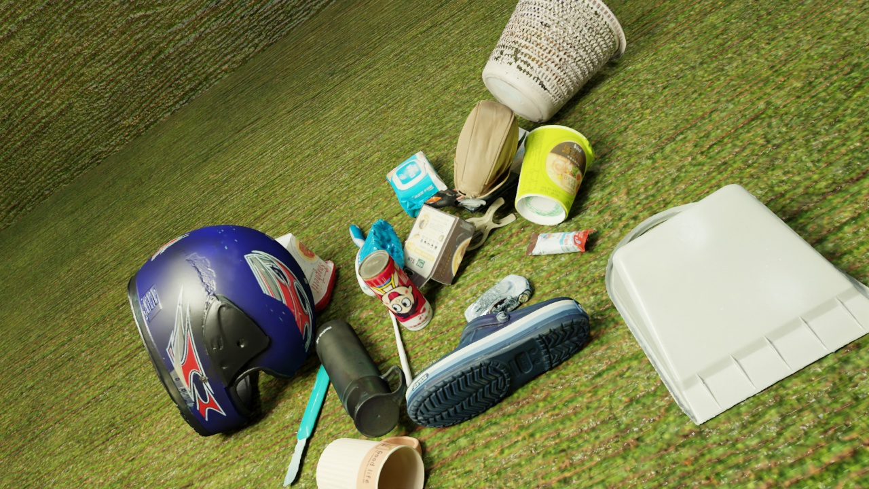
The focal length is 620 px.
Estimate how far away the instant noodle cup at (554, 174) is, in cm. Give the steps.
Edge pixels: (564, 126), (546, 225)
Physical span across the line of sight ≈ 15.5 cm
Span in pixels = √((564 - 546)² + (225 - 126)²) = 101 px
Distance from the camera = focal length × physical span / span in pixels = 620 × 15.5 / 101 = 95.1 cm
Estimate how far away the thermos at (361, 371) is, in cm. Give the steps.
Edge pixels: (328, 322), (393, 429)
Physical span across the line of sight ≈ 17.6 cm
Span in pixels = √((393 - 328)² + (429 - 322)²) = 125 px
Distance from the camera = focal length × physical span / span in pixels = 620 × 17.6 / 125 = 87.3 cm
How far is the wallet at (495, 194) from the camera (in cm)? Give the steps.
Edge pixels: (459, 206), (518, 174)
Physical span across the line of sight ≈ 11.3 cm
Span in pixels = √((518 - 459)² + (206 - 174)²) = 67 px
Distance from the camera = focal length × physical span / span in pixels = 620 × 11.3 / 67 = 104.6 cm
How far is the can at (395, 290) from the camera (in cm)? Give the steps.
Edge pixels: (366, 256), (425, 325)
Physical span across the line of sight ≈ 13.5 cm
Span in pixels = √((425 - 366)² + (325 - 256)²) = 91 px
Distance from the camera = focal length × physical span / span in pixels = 620 × 13.5 / 91 = 92.0 cm
